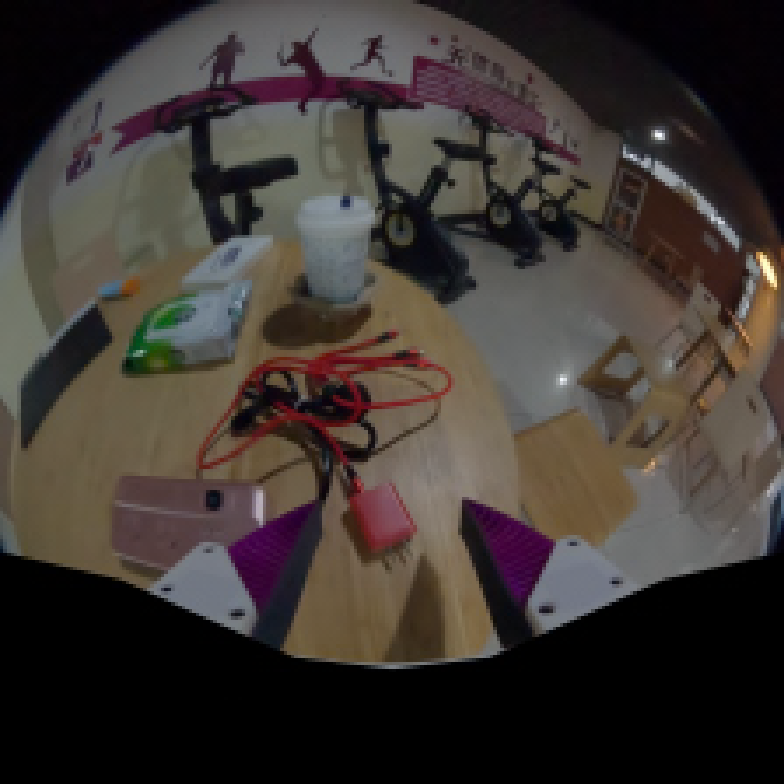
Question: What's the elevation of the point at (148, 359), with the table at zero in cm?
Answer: It's 1.7 cm up.

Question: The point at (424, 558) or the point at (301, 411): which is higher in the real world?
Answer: The point at (301, 411) is higher.

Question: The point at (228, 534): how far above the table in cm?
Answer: Its height is 3.0 cm.

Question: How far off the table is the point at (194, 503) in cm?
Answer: It's 3.1 cm up.

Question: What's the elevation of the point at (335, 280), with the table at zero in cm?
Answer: Its height is 6.8 cm.

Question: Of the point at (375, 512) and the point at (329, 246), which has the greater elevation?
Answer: It's the point at (329, 246).

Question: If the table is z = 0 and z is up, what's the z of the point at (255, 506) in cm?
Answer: It's 3.0 cm up.

